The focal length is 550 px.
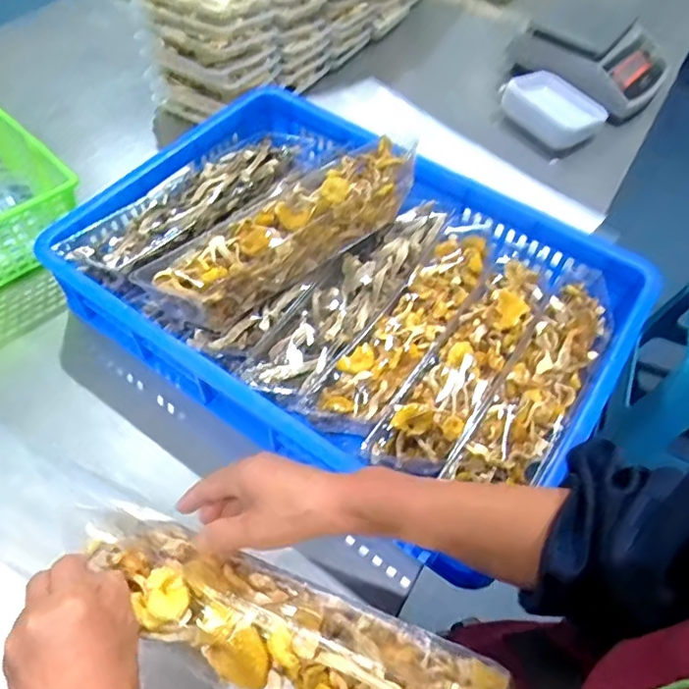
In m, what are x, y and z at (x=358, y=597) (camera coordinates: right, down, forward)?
(0.013, 0.230, 0.502)

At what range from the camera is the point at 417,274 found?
0.630 meters

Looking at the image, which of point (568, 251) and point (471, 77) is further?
point (471, 77)

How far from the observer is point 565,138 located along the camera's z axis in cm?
95.4

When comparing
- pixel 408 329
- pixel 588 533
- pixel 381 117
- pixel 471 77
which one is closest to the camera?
pixel 588 533

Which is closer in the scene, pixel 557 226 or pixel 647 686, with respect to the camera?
pixel 647 686

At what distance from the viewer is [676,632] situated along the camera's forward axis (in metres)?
0.240

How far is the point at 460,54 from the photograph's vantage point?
106.4 centimetres

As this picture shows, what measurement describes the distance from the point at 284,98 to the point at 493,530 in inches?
25.62

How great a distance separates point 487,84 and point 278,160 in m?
0.541

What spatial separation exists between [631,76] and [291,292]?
88.7cm

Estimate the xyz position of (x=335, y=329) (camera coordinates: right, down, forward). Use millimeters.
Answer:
(-10, -16, 585)

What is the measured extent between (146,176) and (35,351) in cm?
24.9

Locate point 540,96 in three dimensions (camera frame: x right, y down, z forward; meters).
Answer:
(0.327, -0.414, 0.921)

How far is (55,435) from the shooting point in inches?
22.88

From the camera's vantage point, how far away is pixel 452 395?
21.82 inches

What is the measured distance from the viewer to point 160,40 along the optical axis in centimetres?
79.2

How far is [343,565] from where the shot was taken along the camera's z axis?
1.721 feet

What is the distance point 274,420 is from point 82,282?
0.261 m

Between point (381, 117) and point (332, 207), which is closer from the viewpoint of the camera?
point (332, 207)

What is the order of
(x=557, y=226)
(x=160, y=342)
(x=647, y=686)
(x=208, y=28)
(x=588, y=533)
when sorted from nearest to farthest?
(x=647, y=686) → (x=588, y=533) → (x=160, y=342) → (x=557, y=226) → (x=208, y=28)

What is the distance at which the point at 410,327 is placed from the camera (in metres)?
0.598

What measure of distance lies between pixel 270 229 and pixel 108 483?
12.05 inches
